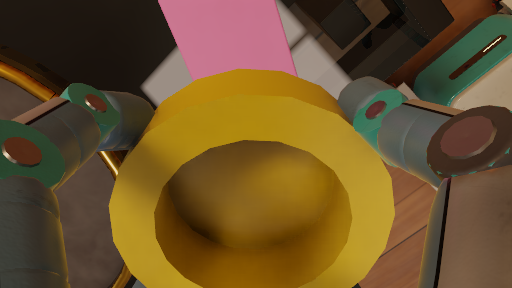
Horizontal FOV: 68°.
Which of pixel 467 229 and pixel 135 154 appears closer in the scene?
pixel 467 229

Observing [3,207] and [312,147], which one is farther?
[312,147]

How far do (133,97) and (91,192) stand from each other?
41.2 centimetres

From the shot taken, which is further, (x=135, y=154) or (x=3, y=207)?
(x=135, y=154)

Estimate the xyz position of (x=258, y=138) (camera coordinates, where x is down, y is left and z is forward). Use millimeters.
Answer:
(-1, -1, 94)

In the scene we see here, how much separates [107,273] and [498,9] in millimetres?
931

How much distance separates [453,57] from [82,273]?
76.8cm

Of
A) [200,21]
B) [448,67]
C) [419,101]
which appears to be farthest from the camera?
[448,67]

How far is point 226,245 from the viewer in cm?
13.8

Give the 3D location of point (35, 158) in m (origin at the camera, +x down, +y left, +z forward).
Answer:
(0.002, 0.036, 0.062)

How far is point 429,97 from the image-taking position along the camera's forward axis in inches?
29.76

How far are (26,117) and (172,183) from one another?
0.197ft

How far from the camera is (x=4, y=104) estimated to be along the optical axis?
1.353 ft

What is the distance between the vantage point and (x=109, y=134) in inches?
3.59

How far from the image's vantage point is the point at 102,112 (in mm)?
87

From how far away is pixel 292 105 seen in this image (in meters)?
0.090

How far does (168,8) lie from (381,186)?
0.969 feet

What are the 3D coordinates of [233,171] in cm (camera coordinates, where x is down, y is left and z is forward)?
(0.9, 0.7, 12.4)

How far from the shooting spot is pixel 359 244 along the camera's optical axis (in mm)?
111

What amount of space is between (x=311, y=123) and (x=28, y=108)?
41.9 cm

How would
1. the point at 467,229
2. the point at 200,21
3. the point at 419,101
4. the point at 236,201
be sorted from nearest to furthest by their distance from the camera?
the point at 467,229
the point at 419,101
the point at 236,201
the point at 200,21

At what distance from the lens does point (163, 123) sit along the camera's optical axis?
91mm

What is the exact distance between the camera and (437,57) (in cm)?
81.3
